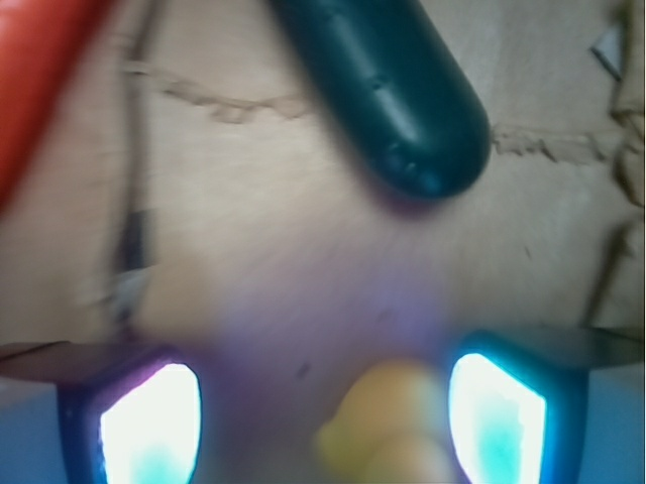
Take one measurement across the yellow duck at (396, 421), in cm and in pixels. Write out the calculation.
Real span ≈ 2.6 cm
Endpoints: (328, 421), (447, 421)
Span in pixels = 447 - 328 = 119 px
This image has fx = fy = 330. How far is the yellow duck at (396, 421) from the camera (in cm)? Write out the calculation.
Depth = focal length × real span / span in pixels = 330 × 2.6 / 119 = 7.2 cm
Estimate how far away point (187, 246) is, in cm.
7.5
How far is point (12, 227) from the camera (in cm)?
7.7
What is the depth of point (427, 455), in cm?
7.2
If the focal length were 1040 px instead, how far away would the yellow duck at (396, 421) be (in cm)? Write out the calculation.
Depth = focal length × real span / span in pixels = 1040 × 2.6 / 119 = 22.7 cm
